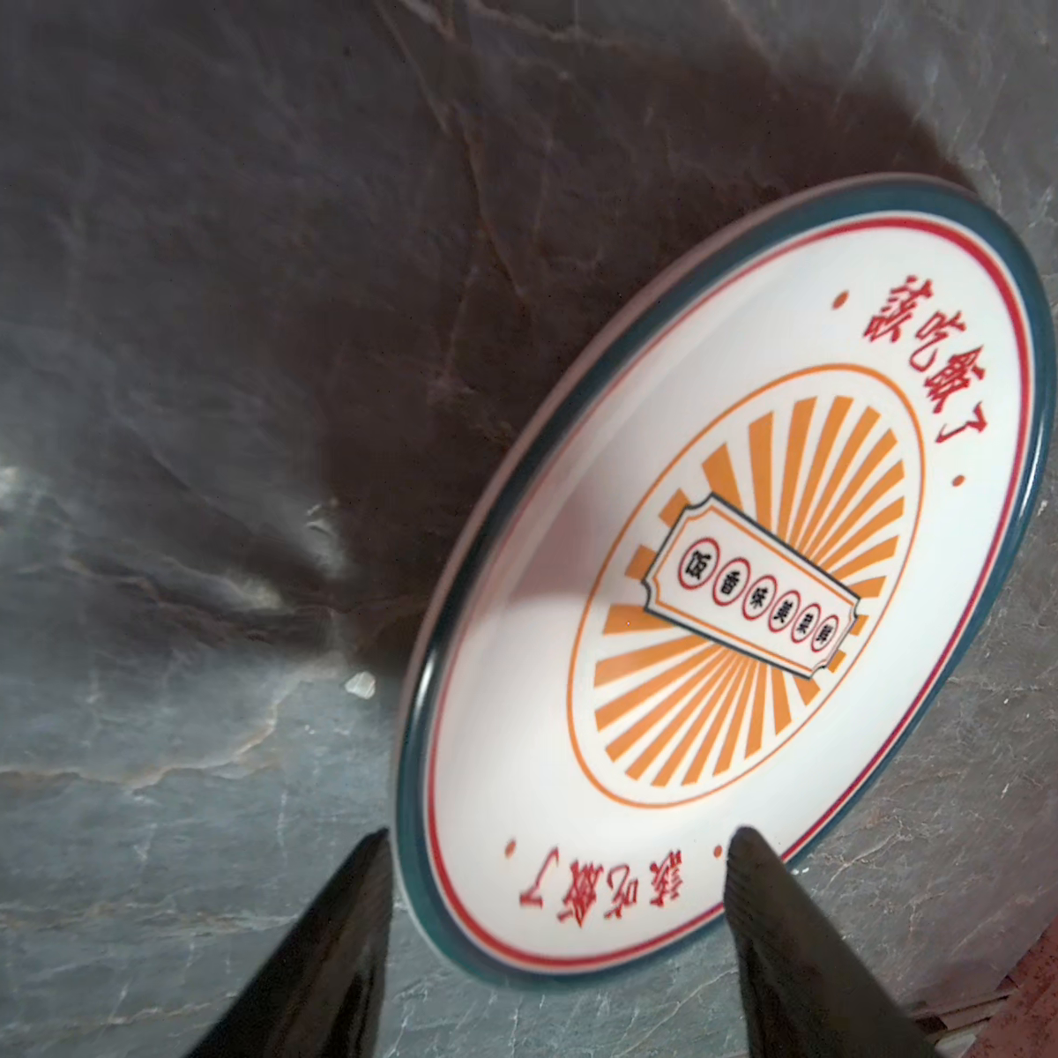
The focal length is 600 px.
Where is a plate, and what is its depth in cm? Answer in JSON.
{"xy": [735, 553], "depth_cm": 13.3}
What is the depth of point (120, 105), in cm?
7.2
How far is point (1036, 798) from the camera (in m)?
0.380
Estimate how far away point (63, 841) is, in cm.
10.7
